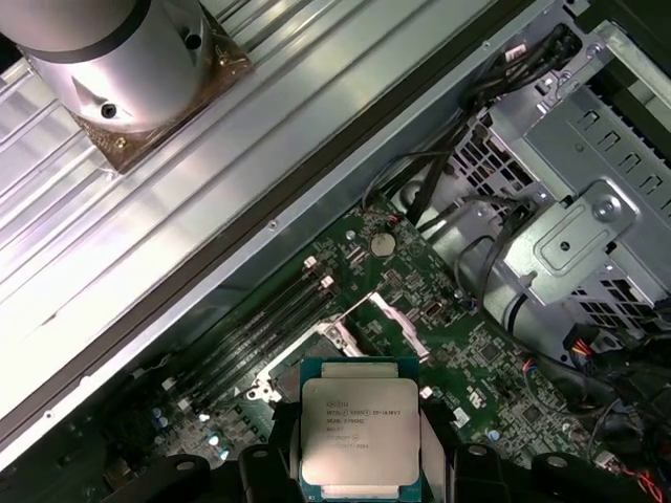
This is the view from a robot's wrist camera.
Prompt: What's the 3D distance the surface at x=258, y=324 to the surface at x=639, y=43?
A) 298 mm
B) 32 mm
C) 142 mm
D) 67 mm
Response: A) 298 mm

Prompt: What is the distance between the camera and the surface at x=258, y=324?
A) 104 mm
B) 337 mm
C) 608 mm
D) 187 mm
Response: B) 337 mm

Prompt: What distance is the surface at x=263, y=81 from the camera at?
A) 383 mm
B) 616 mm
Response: A) 383 mm

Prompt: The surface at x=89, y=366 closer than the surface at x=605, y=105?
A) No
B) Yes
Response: B) Yes

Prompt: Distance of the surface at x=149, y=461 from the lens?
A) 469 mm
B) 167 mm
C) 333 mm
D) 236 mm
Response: C) 333 mm

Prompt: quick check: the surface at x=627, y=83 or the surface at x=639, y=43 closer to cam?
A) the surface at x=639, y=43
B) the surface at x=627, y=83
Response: A) the surface at x=639, y=43

